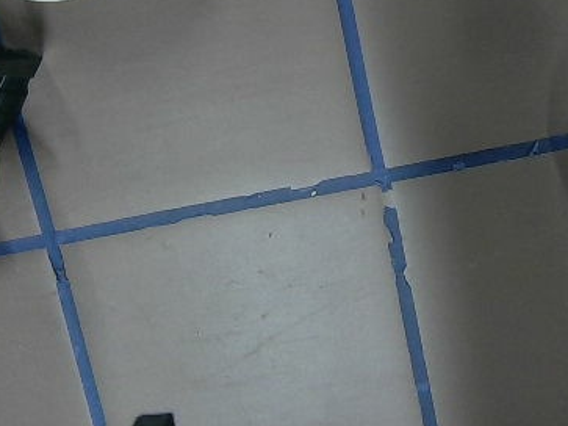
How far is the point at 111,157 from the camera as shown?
516mm

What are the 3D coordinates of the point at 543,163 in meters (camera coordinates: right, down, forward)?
(0.175, -0.033, 0.478)

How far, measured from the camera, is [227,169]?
1.663ft

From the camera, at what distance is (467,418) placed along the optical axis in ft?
1.725

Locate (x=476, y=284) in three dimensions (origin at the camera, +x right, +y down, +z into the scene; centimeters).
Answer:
(13.4, 5.0, 50.3)

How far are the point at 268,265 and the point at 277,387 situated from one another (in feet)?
0.302

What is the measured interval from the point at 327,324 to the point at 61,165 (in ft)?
0.719

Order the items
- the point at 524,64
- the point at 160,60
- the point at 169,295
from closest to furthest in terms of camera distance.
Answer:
the point at 524,64 → the point at 160,60 → the point at 169,295

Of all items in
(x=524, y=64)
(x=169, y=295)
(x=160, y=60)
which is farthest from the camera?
(x=169, y=295)

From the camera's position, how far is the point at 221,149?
19.86 inches

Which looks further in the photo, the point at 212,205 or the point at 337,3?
the point at 212,205

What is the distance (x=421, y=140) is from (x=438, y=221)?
58 mm

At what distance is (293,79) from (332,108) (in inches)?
1.31

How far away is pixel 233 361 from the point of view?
53.9 centimetres

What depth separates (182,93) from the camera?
499 mm

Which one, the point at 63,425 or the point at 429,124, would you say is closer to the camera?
the point at 429,124

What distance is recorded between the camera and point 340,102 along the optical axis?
1.596 ft

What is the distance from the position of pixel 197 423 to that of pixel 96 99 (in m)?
0.247

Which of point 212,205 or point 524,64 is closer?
point 524,64

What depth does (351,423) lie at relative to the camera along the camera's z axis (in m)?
0.538

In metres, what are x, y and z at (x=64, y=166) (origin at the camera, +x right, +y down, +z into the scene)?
(-0.153, -0.033, 0.521)

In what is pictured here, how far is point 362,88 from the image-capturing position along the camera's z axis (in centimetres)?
48.2

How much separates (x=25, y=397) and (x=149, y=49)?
0.907 feet
